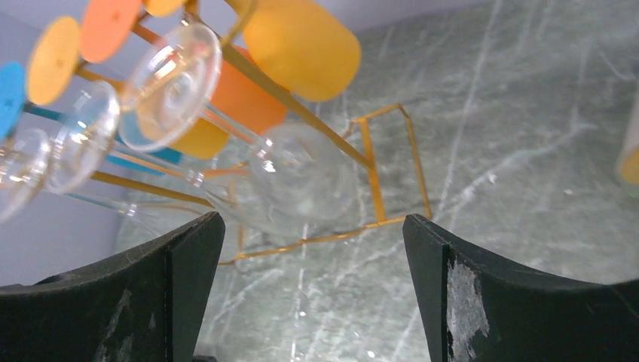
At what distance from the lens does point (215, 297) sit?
1.828ft

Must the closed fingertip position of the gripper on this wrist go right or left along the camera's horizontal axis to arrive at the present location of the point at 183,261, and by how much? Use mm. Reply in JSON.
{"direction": "left", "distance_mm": 41}

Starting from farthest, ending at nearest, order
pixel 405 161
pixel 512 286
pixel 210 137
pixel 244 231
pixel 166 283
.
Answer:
pixel 244 231, pixel 405 161, pixel 210 137, pixel 166 283, pixel 512 286

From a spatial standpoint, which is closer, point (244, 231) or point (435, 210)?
point (435, 210)

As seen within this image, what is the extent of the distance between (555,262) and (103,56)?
0.45 m

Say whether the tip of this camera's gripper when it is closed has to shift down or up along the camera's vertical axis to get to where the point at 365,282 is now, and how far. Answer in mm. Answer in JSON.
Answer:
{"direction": "down", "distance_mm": 119}

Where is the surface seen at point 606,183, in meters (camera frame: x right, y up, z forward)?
(0.296, -0.004, 0.339)

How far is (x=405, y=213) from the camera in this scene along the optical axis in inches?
17.10

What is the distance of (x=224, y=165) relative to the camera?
0.62 meters

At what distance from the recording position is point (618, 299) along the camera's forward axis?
0.140 ft

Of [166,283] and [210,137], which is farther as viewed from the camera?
[210,137]

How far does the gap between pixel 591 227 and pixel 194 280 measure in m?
0.39

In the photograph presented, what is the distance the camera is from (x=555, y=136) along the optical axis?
371 millimetres

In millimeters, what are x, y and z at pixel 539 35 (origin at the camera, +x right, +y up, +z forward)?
(268, 181, 405)

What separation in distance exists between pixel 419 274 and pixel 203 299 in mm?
83

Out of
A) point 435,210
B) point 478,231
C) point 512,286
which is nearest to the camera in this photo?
point 512,286

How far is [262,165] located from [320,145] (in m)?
0.04

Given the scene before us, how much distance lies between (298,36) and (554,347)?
259 millimetres

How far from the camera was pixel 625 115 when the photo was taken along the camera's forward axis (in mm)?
345

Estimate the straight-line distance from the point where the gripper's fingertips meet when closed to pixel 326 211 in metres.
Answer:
0.10

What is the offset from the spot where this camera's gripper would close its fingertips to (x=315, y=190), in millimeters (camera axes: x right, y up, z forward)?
(-2, 11, 88)

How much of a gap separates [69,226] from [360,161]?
2.139 ft

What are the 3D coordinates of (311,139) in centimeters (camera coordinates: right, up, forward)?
(-1.0, 2.8, 23.2)

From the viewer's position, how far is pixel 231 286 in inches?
21.48

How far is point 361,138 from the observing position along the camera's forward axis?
49.3cm

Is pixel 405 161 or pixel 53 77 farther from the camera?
pixel 405 161

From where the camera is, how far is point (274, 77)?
0.28 m
